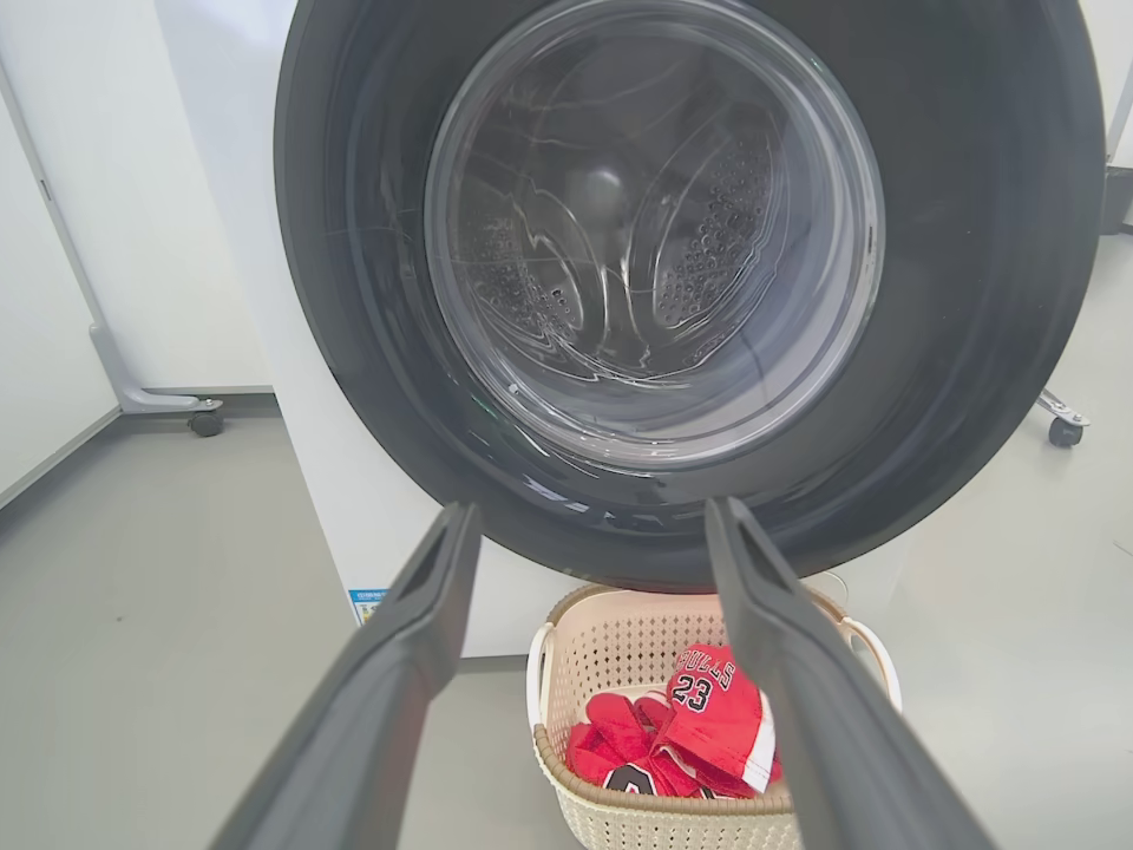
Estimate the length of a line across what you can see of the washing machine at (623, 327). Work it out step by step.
True size ≈ 52.3 cm
Edges: (259, 327), (1071, 327)
Size in pixels = 1071 - 259 = 812 px
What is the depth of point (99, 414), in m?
0.942
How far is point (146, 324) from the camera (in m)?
0.953
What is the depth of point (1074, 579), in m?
0.737
